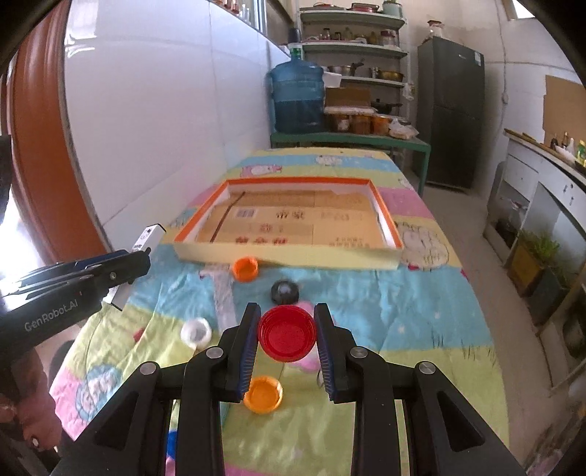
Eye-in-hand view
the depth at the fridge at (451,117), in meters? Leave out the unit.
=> 1.330
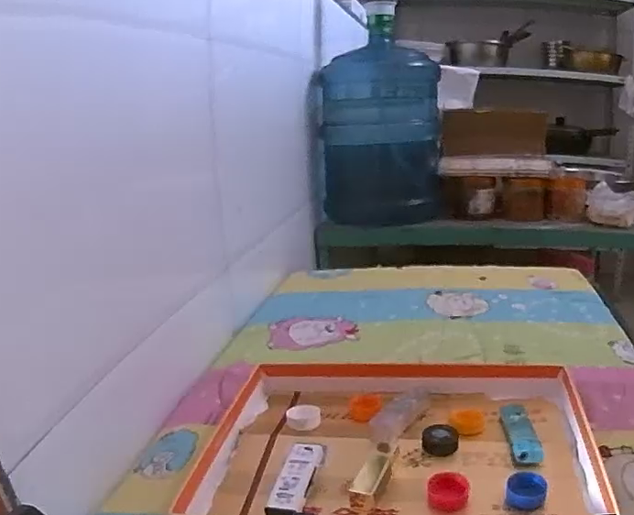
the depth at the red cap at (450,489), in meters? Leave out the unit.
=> 0.378
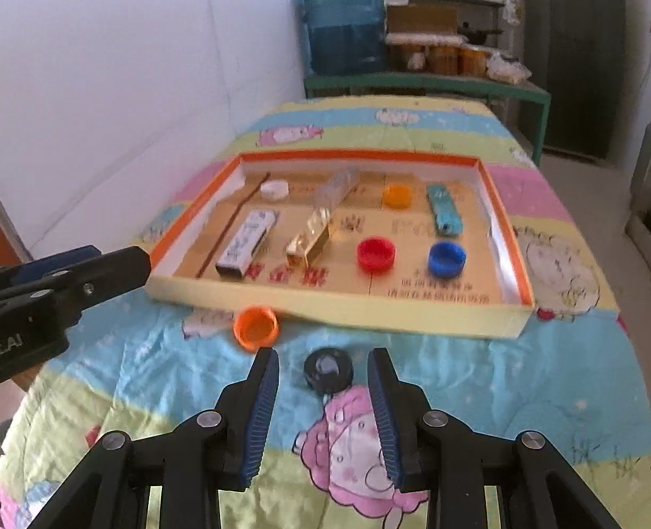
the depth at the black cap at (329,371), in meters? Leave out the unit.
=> 0.185
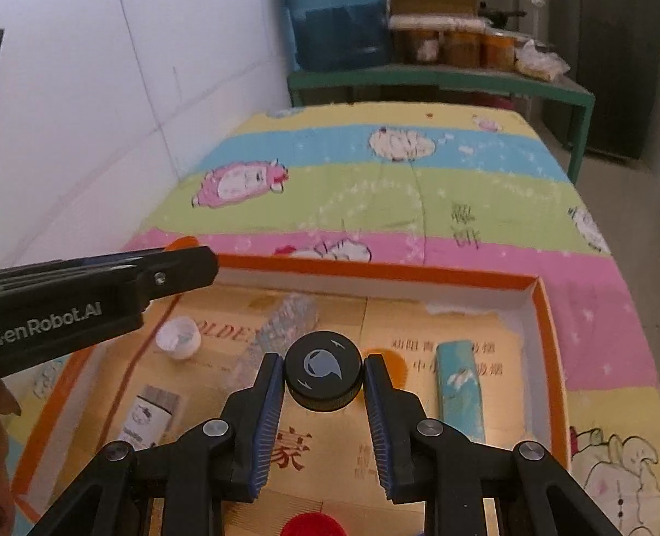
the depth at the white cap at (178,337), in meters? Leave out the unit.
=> 0.204
